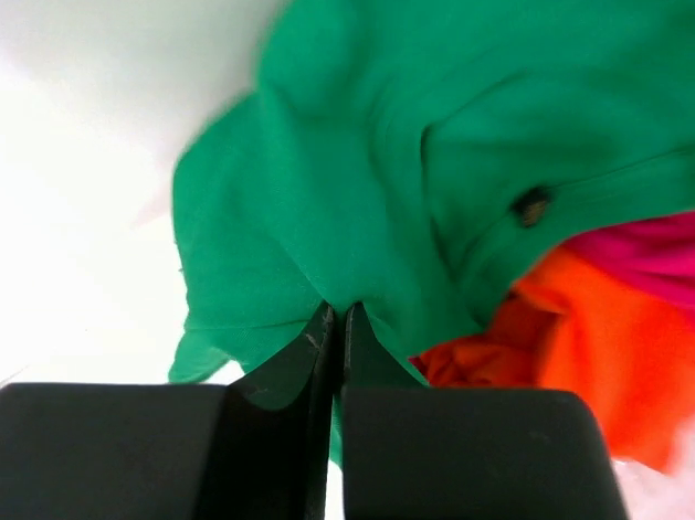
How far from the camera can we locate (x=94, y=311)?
36.1 centimetres

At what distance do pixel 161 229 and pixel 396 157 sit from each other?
197 millimetres

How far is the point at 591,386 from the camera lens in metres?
0.203

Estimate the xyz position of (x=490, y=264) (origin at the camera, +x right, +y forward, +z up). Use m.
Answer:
(0.070, 0.212, -0.002)

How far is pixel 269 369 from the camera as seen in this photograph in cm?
8.8

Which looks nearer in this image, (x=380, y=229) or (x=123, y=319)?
(x=380, y=229)

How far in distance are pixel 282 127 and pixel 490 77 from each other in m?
0.099

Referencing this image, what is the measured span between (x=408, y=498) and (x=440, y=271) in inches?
7.81

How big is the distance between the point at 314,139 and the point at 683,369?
0.717ft

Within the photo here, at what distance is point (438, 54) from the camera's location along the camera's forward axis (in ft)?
0.652

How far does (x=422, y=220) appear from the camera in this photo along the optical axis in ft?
0.714

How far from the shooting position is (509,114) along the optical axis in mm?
197

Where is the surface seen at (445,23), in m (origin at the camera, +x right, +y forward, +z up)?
(0.045, 0.193, 0.107)

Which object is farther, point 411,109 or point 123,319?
point 123,319

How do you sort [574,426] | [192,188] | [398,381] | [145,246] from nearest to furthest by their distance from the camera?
1. [574,426]
2. [398,381]
3. [192,188]
4. [145,246]

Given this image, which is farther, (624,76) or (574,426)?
(624,76)

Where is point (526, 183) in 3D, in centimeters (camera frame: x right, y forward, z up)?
(8.5, 20.2, 3.6)

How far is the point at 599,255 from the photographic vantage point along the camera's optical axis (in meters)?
0.207

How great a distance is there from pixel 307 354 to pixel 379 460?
0.067m

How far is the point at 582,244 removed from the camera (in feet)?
0.683

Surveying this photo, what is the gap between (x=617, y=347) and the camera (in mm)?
204

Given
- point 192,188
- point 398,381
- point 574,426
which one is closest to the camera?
point 574,426

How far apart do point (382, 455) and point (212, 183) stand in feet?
0.681
